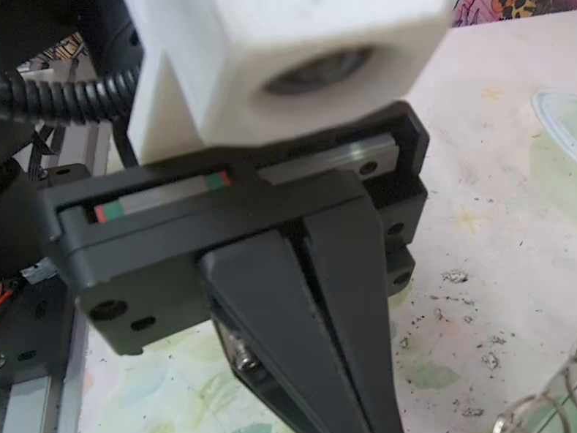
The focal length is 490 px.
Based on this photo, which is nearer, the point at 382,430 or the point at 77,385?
the point at 382,430

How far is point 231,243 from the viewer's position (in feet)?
0.413

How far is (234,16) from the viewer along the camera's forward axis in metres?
0.060

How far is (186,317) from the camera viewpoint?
0.154 metres

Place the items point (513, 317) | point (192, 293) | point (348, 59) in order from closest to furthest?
1. point (348, 59)
2. point (192, 293)
3. point (513, 317)

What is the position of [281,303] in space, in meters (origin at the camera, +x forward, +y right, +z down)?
(0.120, -0.001, 0.020)

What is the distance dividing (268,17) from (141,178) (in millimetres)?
82

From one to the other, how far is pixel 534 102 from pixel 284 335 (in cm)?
46.0

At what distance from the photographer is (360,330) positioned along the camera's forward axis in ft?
0.396

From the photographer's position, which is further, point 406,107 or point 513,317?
point 513,317

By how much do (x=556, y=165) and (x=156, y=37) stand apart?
0.406 m

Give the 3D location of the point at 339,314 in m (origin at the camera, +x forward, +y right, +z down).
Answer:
(0.121, 0.013, 0.023)

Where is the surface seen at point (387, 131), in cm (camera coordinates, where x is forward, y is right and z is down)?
(15.1, 3.0, -2.3)

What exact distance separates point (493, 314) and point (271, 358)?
0.767 ft

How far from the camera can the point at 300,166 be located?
0.142 m

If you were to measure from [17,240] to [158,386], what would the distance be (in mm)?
121

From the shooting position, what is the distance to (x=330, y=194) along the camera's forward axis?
13.1 centimetres

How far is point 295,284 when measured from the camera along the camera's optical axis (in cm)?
12.1

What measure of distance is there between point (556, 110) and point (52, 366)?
462mm

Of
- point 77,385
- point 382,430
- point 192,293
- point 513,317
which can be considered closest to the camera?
point 382,430

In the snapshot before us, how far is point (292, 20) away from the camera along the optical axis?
0.061 metres

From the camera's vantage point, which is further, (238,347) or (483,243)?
(483,243)

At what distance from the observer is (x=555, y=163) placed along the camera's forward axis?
405 mm
